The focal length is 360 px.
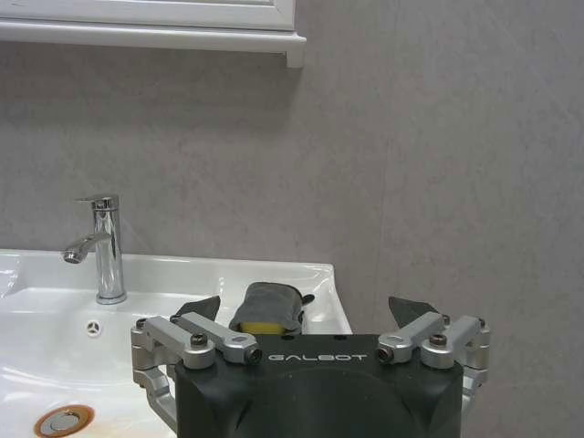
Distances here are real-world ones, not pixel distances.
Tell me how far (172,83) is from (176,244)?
0.303 m

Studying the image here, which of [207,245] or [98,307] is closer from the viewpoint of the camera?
[98,307]

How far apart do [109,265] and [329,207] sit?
41.2 cm

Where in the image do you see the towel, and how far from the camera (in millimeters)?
(266, 308), 522 millimeters

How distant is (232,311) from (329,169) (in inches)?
12.44

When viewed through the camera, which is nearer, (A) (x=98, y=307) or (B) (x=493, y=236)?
(A) (x=98, y=307)

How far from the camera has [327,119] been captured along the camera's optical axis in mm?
662

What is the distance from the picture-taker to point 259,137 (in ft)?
2.190

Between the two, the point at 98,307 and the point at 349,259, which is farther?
the point at 349,259

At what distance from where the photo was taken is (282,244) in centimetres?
69.7

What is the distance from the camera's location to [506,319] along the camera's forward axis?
0.712 meters

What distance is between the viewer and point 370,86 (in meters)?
0.652

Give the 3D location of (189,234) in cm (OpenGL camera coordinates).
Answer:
(-19.2, -2.6, -69.5)

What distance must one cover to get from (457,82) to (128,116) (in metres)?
0.614

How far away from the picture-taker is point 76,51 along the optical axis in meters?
0.649

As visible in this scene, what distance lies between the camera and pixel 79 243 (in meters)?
0.534

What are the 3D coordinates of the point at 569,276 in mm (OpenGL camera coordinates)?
(557, -109, -696)

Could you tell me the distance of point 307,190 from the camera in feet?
2.236
